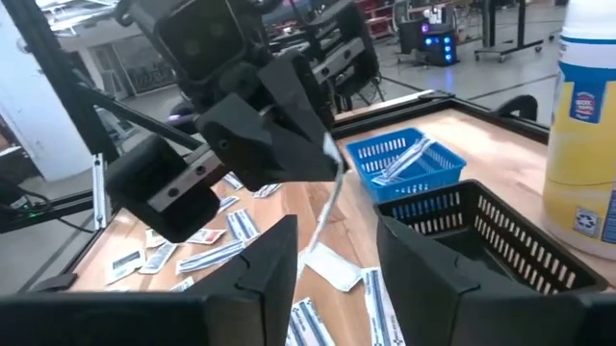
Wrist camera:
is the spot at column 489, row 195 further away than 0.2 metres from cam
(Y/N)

Y

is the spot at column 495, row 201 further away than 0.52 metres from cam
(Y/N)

N

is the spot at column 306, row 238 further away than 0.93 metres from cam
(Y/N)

N

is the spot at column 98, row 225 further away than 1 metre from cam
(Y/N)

N

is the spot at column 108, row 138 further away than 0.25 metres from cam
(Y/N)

Y

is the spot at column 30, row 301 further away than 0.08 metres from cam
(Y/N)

N

